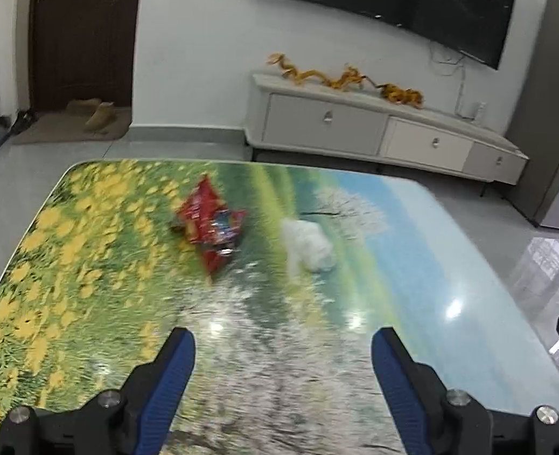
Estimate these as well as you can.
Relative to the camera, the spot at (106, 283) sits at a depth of 265 millimeters.
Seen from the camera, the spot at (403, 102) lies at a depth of 1588 millimeters.
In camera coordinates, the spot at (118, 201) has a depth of 368 millimeters.
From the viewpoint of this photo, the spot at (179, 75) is 1478 millimeters away.
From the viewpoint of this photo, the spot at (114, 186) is 393 millimeters away.
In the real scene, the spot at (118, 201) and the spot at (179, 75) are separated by 1362 millimeters, point to point.
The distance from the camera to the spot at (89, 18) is 1593 millimeters.
